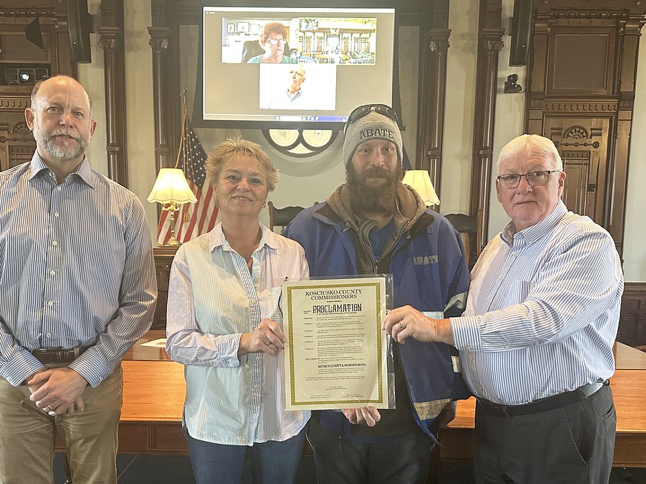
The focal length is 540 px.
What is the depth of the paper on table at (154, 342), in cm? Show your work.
Endpoints: (140, 345), (165, 345)
True size ~ 15.0 cm
Size in the image = 165 - 140 = 25 px
Depth = focal length * true size / size in the image = 540 * 15.0 / 25 = 324.0 cm
